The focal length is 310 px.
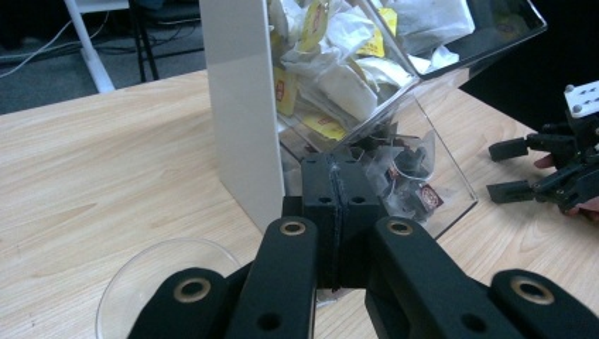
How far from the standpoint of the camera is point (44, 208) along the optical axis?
284 millimetres

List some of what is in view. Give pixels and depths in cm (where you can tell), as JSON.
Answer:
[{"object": "table", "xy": [495, 170], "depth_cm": 39.5}, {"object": "clear round disc", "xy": [158, 278]}]

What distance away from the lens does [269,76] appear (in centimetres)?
17.6

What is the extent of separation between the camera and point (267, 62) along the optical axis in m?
0.17

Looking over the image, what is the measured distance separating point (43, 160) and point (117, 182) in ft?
0.29

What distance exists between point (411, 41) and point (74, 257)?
315 mm

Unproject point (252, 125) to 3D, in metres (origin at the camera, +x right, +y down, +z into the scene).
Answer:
(-0.034, -0.032, 0.218)

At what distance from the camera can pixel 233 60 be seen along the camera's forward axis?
202mm

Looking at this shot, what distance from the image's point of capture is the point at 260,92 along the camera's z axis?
0.19 m

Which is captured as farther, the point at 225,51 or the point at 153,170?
the point at 153,170

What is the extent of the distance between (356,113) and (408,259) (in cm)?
12.1

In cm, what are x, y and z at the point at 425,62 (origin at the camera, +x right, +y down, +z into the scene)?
(8.4, -7.1, 20.2)

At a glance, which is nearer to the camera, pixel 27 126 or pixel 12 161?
pixel 12 161

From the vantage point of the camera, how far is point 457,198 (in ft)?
0.82

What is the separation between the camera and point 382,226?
0.08 metres

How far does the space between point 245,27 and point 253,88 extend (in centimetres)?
3.6

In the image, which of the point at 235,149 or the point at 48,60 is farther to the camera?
the point at 48,60

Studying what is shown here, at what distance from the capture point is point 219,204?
31.0cm
